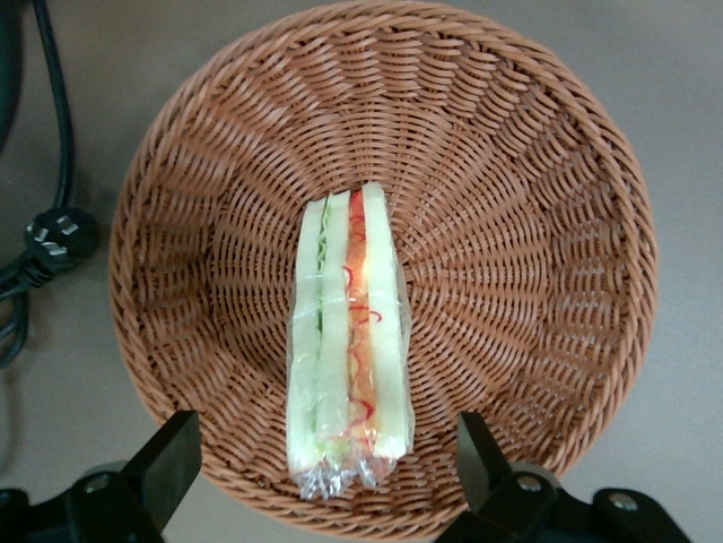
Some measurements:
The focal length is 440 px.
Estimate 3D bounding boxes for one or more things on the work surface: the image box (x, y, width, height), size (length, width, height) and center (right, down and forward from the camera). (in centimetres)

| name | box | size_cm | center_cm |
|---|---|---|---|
| black power plug | [21, 208, 78, 79] | [5.7, 3.2, 3.1] | [-18.9, -1.3, 27.6] |

